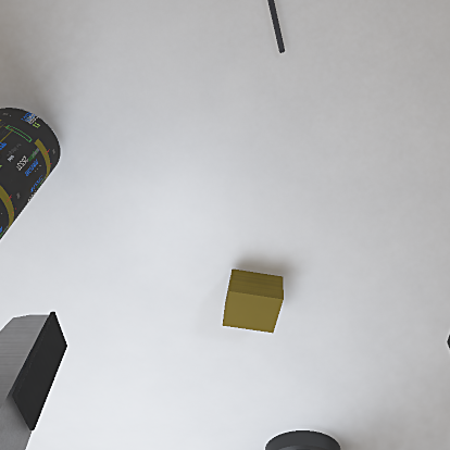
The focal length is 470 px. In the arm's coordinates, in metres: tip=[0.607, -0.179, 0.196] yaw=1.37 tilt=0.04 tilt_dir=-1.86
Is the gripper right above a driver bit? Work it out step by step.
Driver bit: at (273, 13)
Where the gripper would land: (269, 34)
Offset right in the image ≈ 0.002 m
Offset up in the image ≈ 0.013 m
Image right, in the arm's axes = (cos(yaw), sin(yaw)) = (cos(1.37), sin(1.37)) = (0.199, 0.980)
Image up, in the arm's axes = (-sin(yaw), cos(yaw)) = (-0.980, 0.199)
Move = offset right × image right + offset up × image up = 0.002 × (0.199, 0.980) + 0.013 × (-0.980, 0.199) = (-0.012, 0.005) m
New position = tip + move = (0.607, -0.179) + (-0.012, 0.005) = (0.595, -0.174) m
Length of the move = √((-0.012)² + 0.005²) = 0.013 m
Lined up (within 0.02 m)? 0.013 < 0.02, so yes
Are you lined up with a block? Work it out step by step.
Block: at (253, 300)
Where the gripper would land: (269, 34)
Offset right in the image ≈ -0.011 m
Offset up in the image ≈ -0.201 m
Image right, in the arm's axes = (cos(yaw), sin(yaw)) = (cos(1.37), sin(1.37)) = (0.199, 0.980)
Image up, in the arm's axes = (-sin(yaw), cos(yaw)) = (-0.980, 0.199)
Move = offset right × image right + offset up × image up = -0.011 × (0.199, 0.980) + (-0.201) × (-0.980, 0.199) = (0.195, -0.051) m
New position = tip + move = (0.607, -0.179) + (0.195, -0.051) = (0.802, -0.230) m
Length of the move = √(0.195² + (-0.051)²) = 0.202 m
Lined up (within 0.02 m)? 0.202 ≥ 0.02, so no
